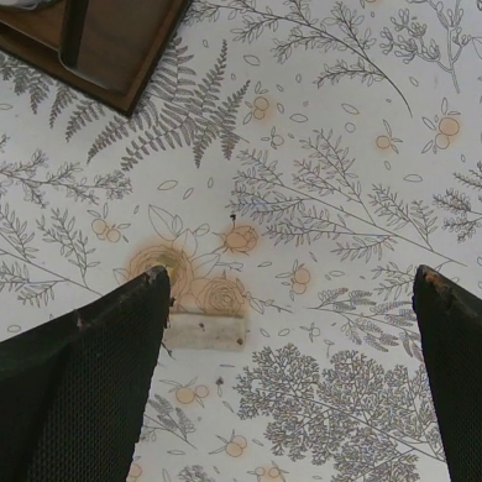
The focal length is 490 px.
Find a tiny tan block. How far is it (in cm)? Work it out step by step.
Position in the image: (190, 331)
Edges: (204, 348), (205, 314)
Size in pixels = sqrt((205 - 204)^2 + (348 - 314)^2) = 34 px
Real size ≈ 2.1 cm
Depth = focal length * real size / size in pixels = 490 * 2.1 / 34 = 30.3 cm
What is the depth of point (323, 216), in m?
0.304
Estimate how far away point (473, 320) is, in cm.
9.9
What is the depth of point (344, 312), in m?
0.308
